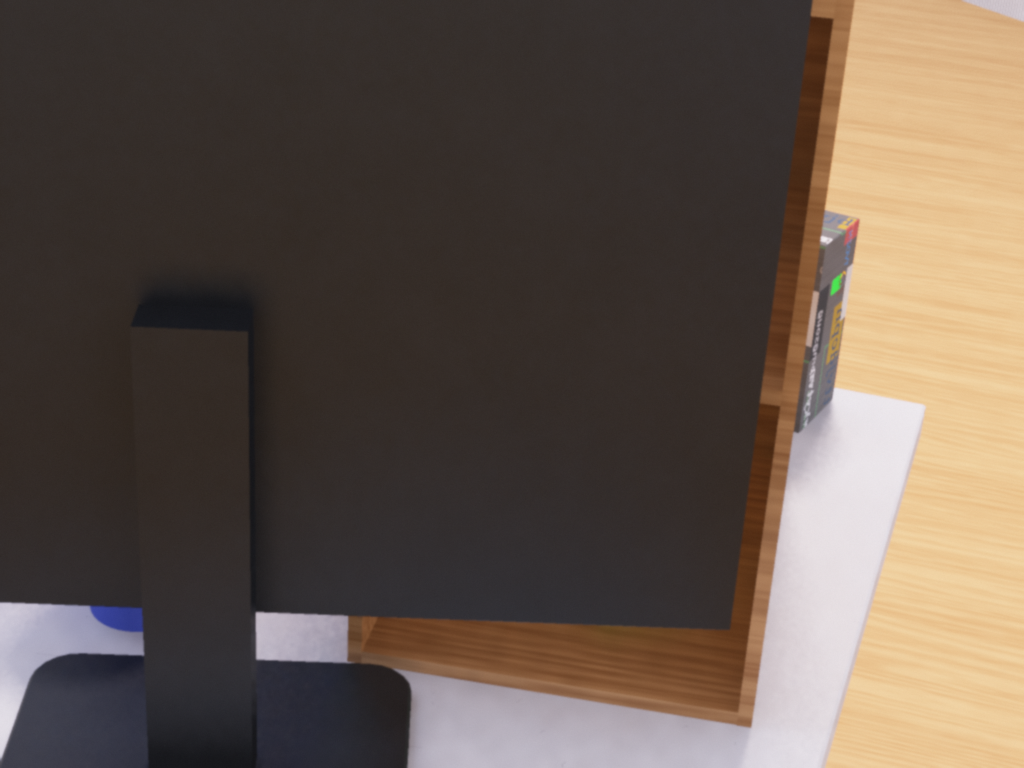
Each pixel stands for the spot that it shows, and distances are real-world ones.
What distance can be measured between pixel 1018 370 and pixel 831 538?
5.935 feet

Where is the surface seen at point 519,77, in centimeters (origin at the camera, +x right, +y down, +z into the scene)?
(0.3, -14.0, 85.6)

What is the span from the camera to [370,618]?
1134 mm

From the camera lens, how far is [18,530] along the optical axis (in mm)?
962

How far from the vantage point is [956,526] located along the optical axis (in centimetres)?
254.9

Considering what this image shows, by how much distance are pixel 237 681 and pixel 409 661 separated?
6.50 inches

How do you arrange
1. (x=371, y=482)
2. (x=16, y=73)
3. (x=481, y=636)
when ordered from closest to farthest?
(x=16, y=73), (x=371, y=482), (x=481, y=636)

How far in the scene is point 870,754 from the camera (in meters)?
2.098

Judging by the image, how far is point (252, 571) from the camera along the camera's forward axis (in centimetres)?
95.6

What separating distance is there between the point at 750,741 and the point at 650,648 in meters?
0.093

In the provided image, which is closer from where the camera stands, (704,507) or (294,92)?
(294,92)

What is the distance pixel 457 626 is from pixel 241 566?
0.239m

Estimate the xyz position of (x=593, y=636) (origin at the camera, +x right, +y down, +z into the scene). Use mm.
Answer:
(50, 155, 1149)

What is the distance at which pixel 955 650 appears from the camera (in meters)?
2.288

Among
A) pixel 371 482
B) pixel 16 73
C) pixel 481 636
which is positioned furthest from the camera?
pixel 481 636

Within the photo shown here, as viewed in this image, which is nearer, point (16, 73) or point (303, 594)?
point (16, 73)

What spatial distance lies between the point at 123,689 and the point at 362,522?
21.1 centimetres

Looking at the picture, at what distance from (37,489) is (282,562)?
0.129 meters

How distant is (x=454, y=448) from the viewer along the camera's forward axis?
3.097 feet

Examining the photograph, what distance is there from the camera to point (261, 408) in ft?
3.057

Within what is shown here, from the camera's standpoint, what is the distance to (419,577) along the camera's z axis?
3.212 ft

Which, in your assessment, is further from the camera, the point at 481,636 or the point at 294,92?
the point at 481,636

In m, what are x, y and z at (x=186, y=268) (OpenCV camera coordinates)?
(-0.155, -0.055, 0.897)
